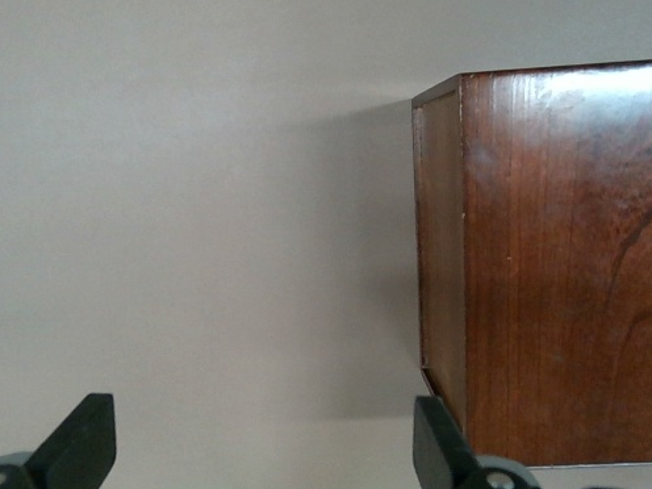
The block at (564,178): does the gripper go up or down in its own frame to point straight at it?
up

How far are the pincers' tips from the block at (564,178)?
~34.9 centimeters

